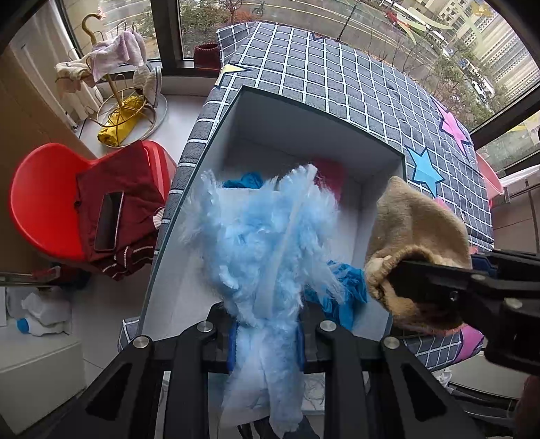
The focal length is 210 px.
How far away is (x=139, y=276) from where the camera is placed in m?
0.702

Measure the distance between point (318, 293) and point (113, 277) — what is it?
22.94 inches

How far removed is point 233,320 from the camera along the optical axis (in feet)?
0.255

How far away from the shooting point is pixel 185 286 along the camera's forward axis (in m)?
0.222

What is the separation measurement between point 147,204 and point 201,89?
76.4 centimetres

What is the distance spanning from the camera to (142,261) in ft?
1.502

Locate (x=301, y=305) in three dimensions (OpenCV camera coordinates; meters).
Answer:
(0.014, 0.036, 0.086)

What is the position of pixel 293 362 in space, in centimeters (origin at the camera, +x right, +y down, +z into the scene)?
(1.0, 5.9, 7.4)

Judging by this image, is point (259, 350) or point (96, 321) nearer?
point (259, 350)

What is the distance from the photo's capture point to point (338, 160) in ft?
0.888

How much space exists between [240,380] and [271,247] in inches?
2.21

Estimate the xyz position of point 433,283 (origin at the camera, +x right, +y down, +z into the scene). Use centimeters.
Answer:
(7.2, 2.6, 7.0)

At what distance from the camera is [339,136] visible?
0.748 ft

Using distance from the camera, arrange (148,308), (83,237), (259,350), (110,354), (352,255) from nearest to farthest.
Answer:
(259,350)
(148,308)
(352,255)
(83,237)
(110,354)

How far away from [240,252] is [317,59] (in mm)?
492

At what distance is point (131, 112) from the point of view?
29.60 inches

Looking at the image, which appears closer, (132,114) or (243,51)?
(243,51)

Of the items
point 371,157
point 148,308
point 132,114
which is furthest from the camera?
point 132,114

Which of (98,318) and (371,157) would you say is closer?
(371,157)

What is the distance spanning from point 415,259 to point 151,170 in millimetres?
583

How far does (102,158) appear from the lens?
0.483 metres

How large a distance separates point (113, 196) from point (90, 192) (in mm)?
84

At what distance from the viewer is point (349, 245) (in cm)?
27.3
